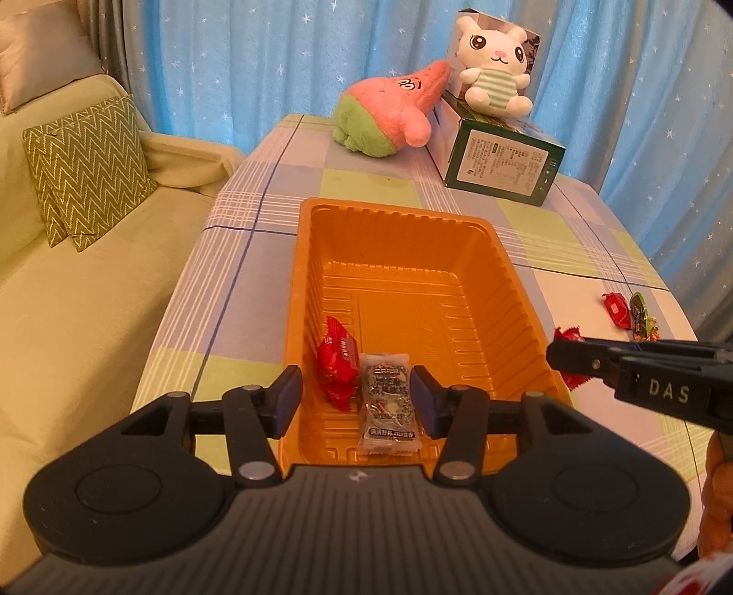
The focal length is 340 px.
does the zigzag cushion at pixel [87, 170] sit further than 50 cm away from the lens yes
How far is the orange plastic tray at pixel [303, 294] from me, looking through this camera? 25.6 cm
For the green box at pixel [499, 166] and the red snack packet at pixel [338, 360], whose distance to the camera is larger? the green box
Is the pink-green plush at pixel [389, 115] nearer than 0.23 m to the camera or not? no
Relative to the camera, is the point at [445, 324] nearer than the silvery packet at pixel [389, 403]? no
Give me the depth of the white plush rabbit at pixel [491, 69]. 43.2 cm
